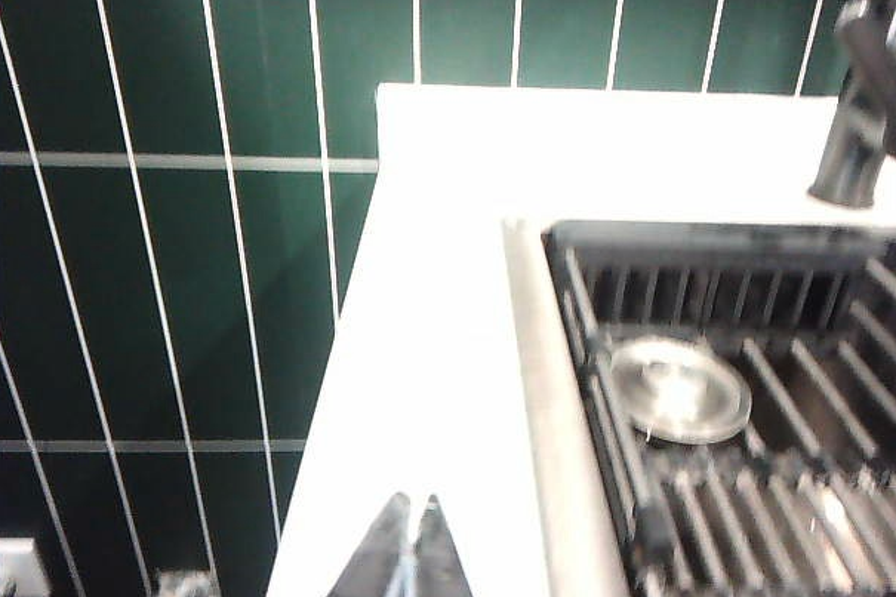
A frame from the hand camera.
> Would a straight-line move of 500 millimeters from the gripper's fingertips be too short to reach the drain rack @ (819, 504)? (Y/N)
N
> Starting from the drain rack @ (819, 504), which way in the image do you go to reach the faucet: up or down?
up
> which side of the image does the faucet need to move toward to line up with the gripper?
left
